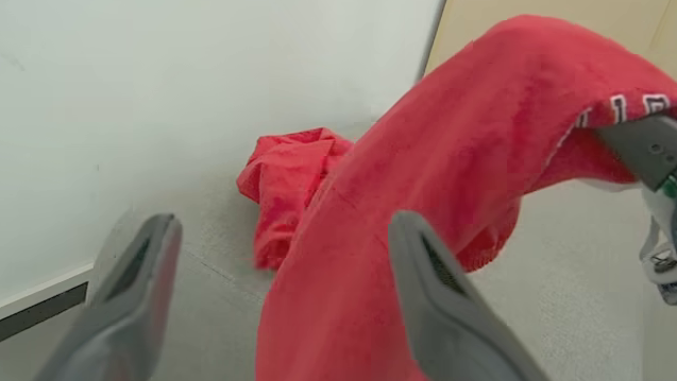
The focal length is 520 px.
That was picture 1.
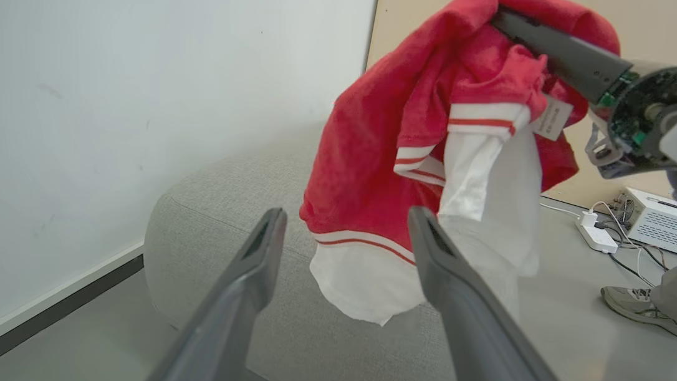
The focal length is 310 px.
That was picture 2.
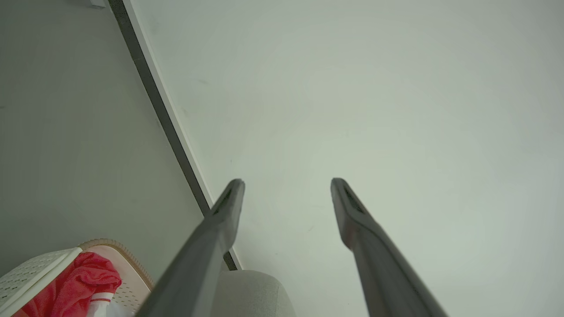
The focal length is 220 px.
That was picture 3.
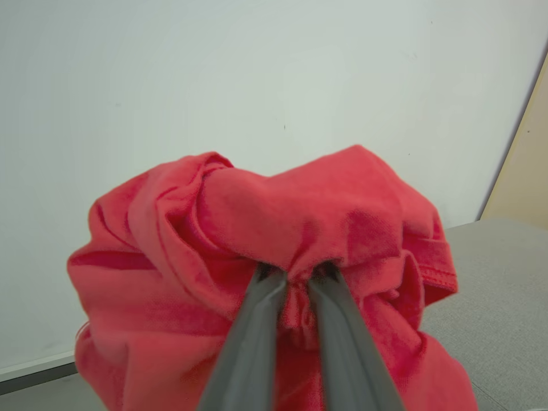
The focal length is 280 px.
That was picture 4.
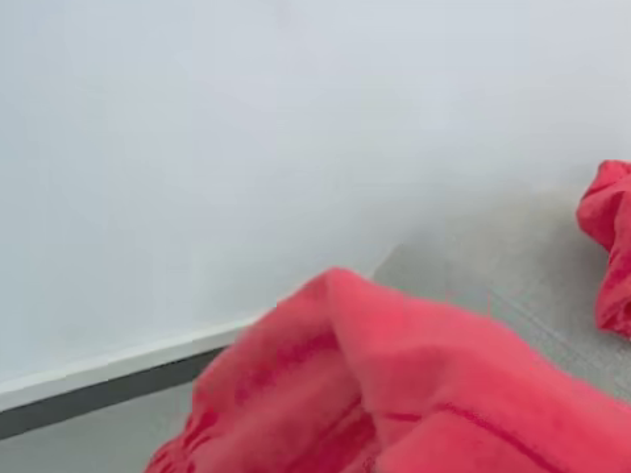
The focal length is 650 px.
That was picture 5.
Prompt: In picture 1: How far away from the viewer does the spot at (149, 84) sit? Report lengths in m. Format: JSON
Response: {"result_m": 0.78}

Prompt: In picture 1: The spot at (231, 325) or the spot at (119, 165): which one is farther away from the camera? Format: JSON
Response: {"result": "spot at (119, 165)"}

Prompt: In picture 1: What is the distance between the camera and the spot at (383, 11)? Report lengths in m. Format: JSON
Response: {"result_m": 1.37}

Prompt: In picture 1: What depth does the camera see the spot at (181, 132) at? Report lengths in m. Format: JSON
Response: {"result_m": 0.89}

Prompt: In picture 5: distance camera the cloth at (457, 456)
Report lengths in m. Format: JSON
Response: {"result_m": 0.07}

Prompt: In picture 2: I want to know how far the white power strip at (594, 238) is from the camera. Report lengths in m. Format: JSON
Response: {"result_m": 1.10}

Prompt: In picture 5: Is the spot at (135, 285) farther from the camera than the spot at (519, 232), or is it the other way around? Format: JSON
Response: {"result": "spot at (135, 285)"}

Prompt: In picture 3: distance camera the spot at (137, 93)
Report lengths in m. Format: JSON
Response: {"result_m": 0.64}

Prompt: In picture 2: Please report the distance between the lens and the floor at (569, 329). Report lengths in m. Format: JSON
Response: {"result_m": 0.73}

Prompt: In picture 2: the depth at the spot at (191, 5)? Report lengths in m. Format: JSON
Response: {"result_m": 0.63}

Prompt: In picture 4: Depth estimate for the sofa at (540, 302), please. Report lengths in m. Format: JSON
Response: {"result_m": 0.50}

